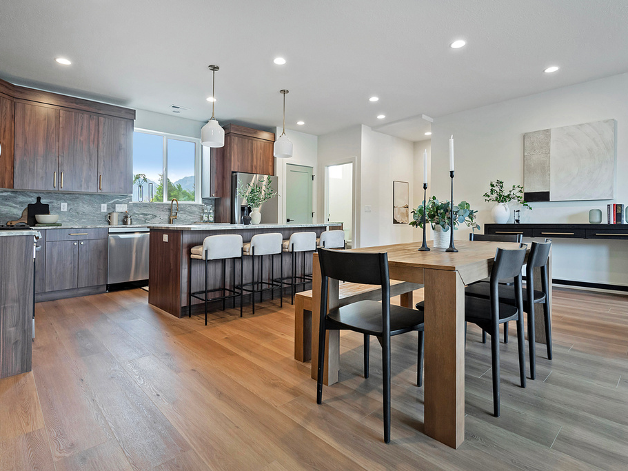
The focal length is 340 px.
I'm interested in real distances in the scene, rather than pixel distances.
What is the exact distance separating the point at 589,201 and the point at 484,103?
2.02 meters

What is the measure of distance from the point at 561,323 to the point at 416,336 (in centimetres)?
143

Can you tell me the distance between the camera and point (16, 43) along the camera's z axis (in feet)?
11.0

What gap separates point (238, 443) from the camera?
4.70 ft

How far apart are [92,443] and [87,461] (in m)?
0.12

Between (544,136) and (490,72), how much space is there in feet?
4.57

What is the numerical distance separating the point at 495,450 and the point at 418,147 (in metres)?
7.32

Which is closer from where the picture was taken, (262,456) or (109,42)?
(262,456)

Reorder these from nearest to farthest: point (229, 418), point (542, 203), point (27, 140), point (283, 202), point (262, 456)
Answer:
1. point (262, 456)
2. point (229, 418)
3. point (27, 140)
4. point (542, 203)
5. point (283, 202)

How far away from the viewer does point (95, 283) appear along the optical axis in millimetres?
4419

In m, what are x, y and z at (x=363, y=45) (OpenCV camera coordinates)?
(0.50, -1.92, 3.46)

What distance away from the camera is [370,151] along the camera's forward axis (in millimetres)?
6672

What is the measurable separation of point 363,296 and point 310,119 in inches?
177

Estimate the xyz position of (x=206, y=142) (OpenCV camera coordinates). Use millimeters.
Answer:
(-1215, -1050, 3843)

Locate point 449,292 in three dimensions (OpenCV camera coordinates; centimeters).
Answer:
(56, 24, 143)

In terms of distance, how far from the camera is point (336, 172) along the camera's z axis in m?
9.00

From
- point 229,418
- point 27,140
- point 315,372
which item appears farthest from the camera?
point 27,140

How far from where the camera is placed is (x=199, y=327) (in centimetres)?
303

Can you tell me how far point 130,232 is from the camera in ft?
15.6

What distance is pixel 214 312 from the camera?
3.55 meters

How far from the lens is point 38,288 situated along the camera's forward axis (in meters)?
3.97

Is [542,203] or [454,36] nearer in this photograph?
[454,36]

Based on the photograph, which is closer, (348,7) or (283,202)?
(348,7)
